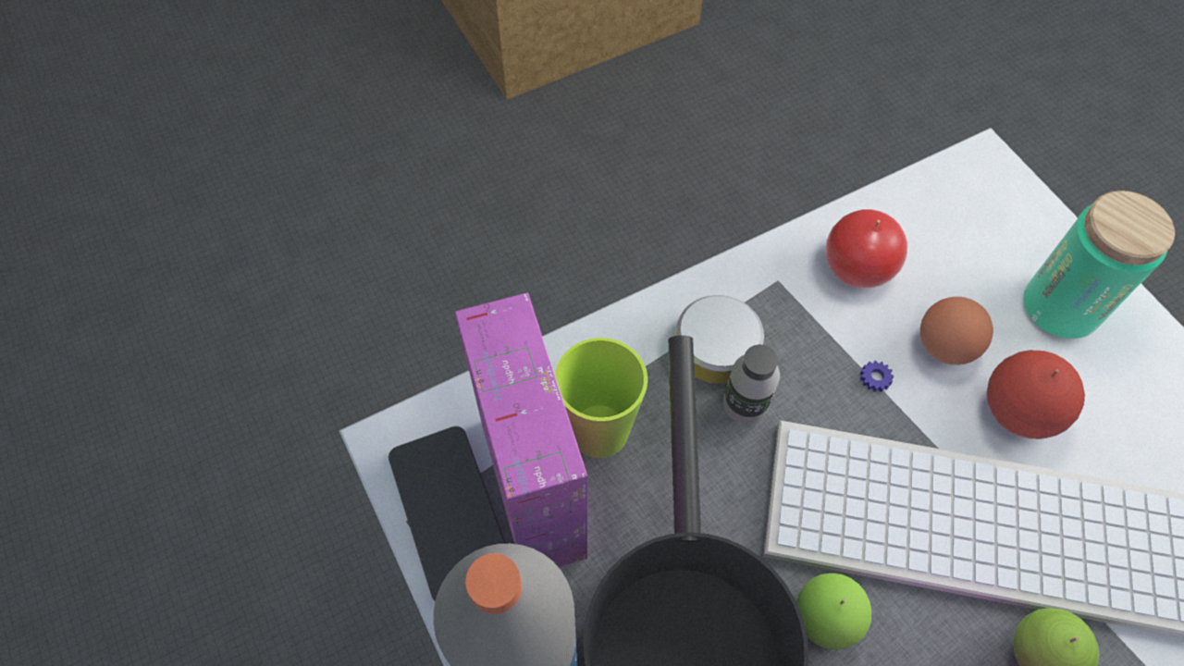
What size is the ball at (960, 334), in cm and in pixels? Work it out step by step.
Physical size ≈ 6.6 cm
Edges: (931, 305), (982, 356)
Size in pixels = √((982 - 931)² + (356 - 305)²) = 72 px
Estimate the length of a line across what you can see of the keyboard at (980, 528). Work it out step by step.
Physical size ≈ 13.0 cm
Edges: (969, 596), (993, 459)
Size in pixels = √((993 - 969)² + (596 - 459)²) = 139 px
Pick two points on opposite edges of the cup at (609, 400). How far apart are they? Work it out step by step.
Physical size ≈ 10.4 cm
Edges: (589, 339), (624, 445)
Size in pixels = √((624 - 589)² + (445 - 339)²) = 112 px
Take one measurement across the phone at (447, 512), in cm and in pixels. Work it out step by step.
Physical size ≈ 7.5 cm
Edges: (409, 526), (488, 498)
Size in pixels = √((488 - 409)² + (526 - 498)²) = 84 px
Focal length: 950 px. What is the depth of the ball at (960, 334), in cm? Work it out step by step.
Distance = focal length × physical size / size in pixels = 950 × 6.6 / 72 = 87.1 cm
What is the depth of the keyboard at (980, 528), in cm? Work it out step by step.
Distance = focal length × physical size / size in pixels = 950 × 13.0 / 139 = 88.8 cm
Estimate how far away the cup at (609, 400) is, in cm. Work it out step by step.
Distance = focal length × physical size / size in pixels = 950 × 10.4 / 112 = 88.2 cm
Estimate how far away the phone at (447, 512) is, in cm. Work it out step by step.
Distance = focal length × physical size / size in pixels = 950 × 7.5 / 84 = 84.8 cm
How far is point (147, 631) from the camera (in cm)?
162.5
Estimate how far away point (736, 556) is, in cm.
76.9
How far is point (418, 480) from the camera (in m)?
0.869
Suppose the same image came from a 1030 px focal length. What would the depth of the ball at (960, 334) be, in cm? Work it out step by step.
Distance = focal length × physical size / size in pixels = 1030 × 6.6 / 72 = 94.4 cm
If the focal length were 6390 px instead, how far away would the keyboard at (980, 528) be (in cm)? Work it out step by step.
Distance = focal length × physical size / size in pixels = 6390 × 13.0 / 139 = 597.6 cm
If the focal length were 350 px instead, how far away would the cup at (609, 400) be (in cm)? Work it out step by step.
Distance = focal length × physical size / size in pixels = 350 × 10.4 / 112 = 32.5 cm
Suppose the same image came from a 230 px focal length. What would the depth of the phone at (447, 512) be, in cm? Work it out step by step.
Distance = focal length × physical size / size in pixels = 230 × 7.5 / 84 = 20.5 cm
